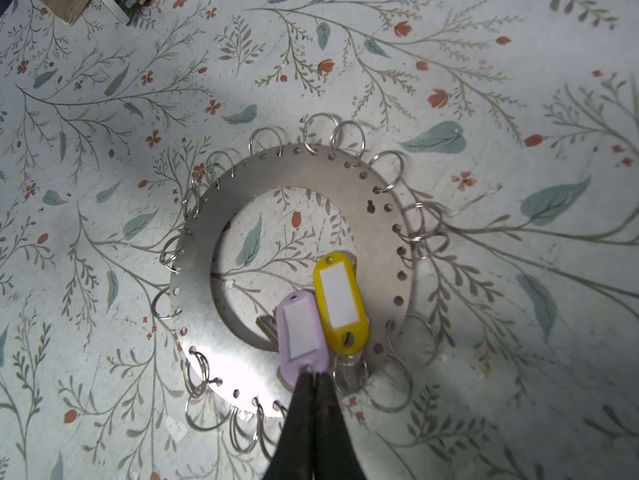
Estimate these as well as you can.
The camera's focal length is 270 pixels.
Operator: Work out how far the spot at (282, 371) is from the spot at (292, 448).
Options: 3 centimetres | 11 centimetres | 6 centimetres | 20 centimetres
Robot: 6 centimetres
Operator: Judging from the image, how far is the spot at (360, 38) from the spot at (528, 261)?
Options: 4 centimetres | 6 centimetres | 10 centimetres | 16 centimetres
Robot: 16 centimetres
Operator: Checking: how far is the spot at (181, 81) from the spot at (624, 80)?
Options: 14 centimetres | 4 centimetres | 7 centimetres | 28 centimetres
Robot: 28 centimetres
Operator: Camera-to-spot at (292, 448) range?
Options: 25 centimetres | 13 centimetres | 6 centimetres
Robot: 6 centimetres
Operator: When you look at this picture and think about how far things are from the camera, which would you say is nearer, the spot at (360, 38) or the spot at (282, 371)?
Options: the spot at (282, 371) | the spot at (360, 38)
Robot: the spot at (282, 371)
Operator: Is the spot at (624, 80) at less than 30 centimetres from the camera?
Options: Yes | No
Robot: Yes
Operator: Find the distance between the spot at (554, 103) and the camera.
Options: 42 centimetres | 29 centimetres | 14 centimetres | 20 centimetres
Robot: 14 centimetres
